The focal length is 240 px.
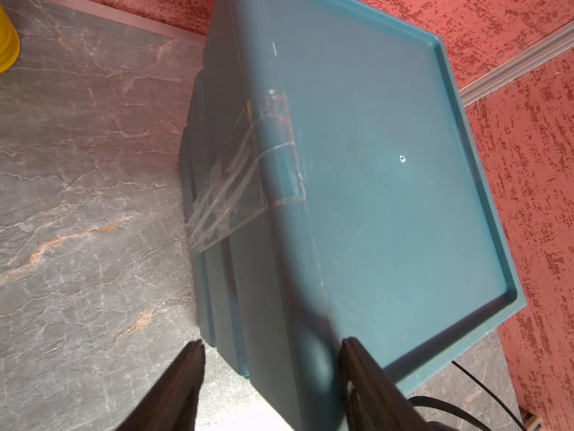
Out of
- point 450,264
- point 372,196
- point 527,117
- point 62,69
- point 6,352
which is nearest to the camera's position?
point 372,196

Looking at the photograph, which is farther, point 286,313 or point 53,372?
point 53,372

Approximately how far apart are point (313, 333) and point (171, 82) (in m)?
0.351

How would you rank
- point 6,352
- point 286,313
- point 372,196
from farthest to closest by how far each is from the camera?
point 6,352, point 372,196, point 286,313

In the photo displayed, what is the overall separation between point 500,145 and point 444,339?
2.275 ft

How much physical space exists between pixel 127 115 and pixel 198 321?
24.4cm

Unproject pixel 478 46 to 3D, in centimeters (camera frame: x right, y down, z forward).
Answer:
(39.3, -32.7, 52.2)

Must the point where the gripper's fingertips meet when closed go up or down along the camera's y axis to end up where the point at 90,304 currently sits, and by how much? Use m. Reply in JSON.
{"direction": "down", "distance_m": 0.032}

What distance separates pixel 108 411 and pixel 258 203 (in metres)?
0.264

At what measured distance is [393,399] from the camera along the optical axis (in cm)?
6.7

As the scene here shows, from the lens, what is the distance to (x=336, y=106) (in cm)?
13.6

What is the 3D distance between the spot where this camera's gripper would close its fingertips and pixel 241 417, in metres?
0.250

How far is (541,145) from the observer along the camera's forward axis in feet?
1.866

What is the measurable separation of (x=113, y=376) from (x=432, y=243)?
0.297 meters

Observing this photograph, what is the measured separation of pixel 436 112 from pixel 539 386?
74.4 cm

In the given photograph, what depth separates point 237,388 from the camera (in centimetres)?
28.0

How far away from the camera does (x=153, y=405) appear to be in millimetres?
62

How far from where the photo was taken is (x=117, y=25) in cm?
29.5

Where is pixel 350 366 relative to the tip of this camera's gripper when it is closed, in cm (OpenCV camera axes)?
(2.8, -0.1, -1.0)

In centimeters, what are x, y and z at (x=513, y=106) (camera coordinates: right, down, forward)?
(53.5, -24.3, 60.4)

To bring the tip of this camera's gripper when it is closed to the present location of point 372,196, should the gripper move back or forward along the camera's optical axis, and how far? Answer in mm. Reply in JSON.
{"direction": "forward", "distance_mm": 41}

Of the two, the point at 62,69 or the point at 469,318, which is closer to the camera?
the point at 469,318

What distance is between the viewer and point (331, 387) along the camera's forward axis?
0.282 feet

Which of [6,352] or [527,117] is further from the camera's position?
[527,117]

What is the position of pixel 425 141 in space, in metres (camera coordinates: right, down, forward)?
(0.096, -0.048, 0.174)

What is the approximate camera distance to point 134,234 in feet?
0.847

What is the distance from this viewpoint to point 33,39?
0.245m
